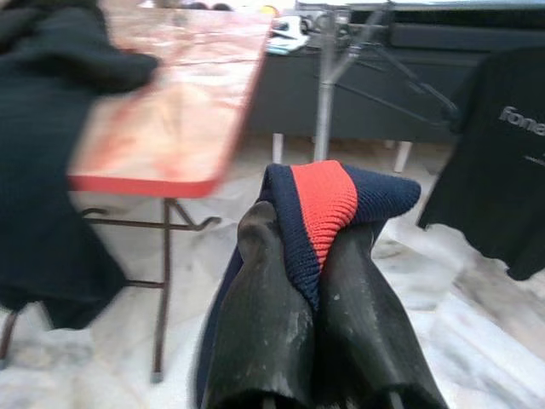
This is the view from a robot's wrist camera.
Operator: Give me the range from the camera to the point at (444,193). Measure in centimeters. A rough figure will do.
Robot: around 99 cm
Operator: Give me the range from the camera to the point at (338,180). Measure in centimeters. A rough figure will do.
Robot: around 8 cm
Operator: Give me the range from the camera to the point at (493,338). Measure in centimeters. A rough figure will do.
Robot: around 92 cm
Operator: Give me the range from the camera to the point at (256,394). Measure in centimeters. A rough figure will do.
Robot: around 6 cm
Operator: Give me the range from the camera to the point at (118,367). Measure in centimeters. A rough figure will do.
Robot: around 86 cm
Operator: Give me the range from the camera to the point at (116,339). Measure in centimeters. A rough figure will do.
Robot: around 92 cm
